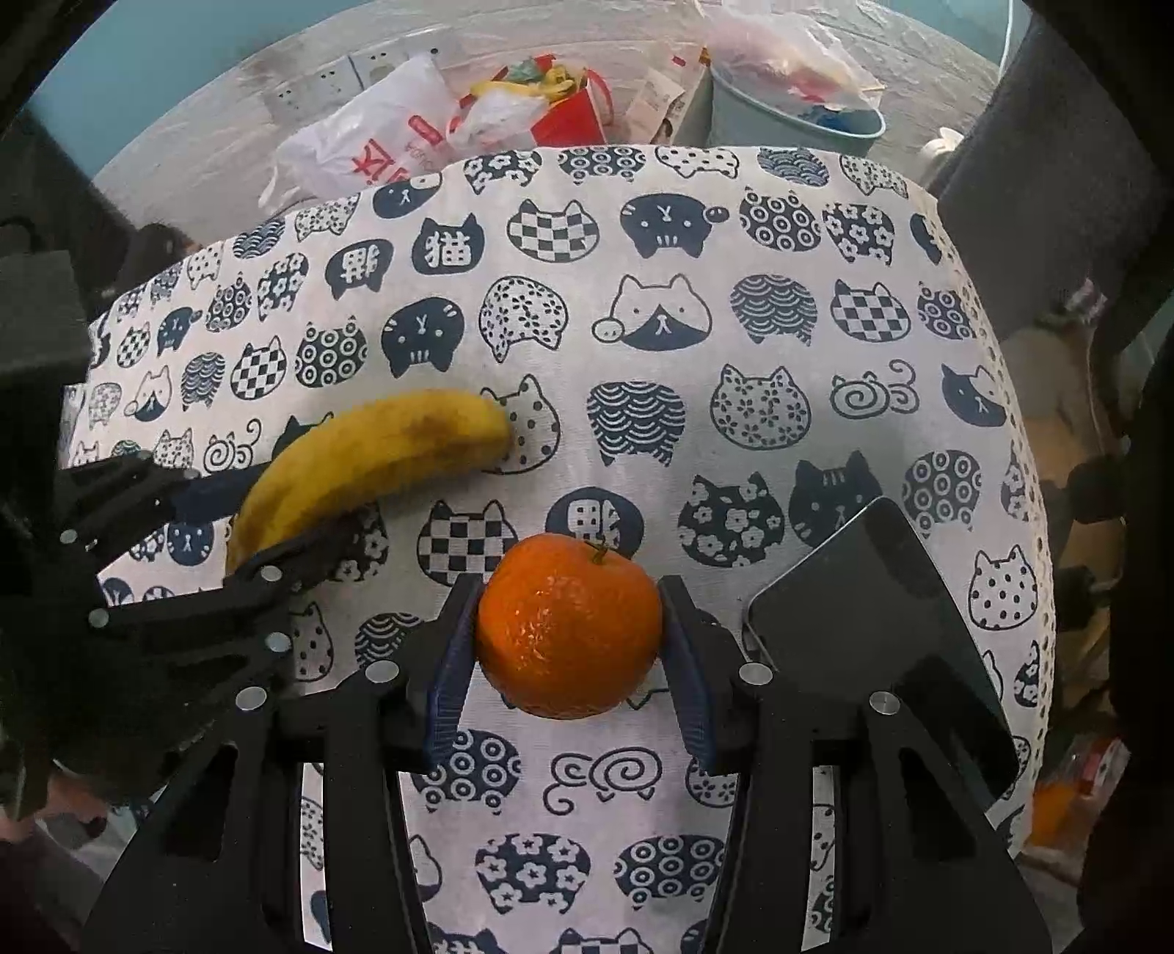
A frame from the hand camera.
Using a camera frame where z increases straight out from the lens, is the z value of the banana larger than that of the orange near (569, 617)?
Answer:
yes
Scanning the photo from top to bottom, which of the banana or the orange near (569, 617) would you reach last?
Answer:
the orange
